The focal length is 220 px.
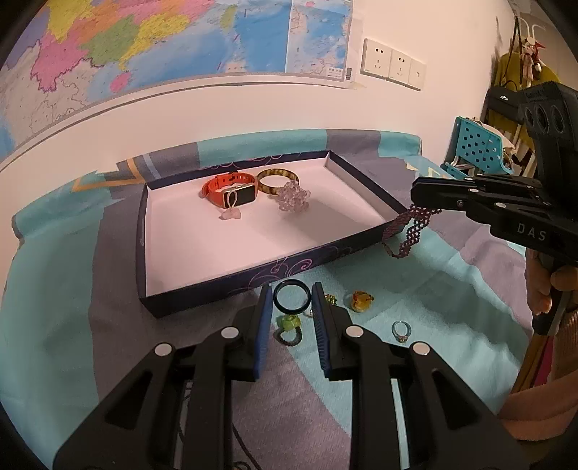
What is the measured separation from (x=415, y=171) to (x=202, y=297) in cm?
47.4

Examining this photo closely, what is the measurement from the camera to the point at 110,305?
0.492 ft

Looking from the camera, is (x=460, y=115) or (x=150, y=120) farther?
(x=460, y=115)

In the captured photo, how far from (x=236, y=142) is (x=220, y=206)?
0.150 m

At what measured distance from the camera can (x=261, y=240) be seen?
233 millimetres

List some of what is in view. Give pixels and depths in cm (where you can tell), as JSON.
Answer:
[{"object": "pink charm", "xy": [231, 216], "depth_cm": 25.1}, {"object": "dark blue tray", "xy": [252, 282], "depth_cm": 18.2}, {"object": "yellow-green ring", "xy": [330, 299]}, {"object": "blue perforated rack", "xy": [473, 148]}, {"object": "green ring", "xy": [288, 323]}, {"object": "gold bangle", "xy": [278, 170]}]

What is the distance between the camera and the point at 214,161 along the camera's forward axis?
1.137 ft

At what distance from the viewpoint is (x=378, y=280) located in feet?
0.682

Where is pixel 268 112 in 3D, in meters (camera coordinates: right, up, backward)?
(-0.040, 0.218, -0.359)

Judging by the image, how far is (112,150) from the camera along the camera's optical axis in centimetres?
25.7

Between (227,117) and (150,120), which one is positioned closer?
(150,120)

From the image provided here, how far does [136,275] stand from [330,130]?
0.434 m

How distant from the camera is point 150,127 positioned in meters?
0.274

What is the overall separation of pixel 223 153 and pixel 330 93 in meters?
0.248

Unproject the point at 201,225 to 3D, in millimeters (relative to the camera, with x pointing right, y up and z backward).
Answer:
(-102, 10, -241)

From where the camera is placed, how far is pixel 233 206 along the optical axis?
0.833 feet

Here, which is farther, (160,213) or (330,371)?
(160,213)

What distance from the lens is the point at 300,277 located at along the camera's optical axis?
0.205 meters
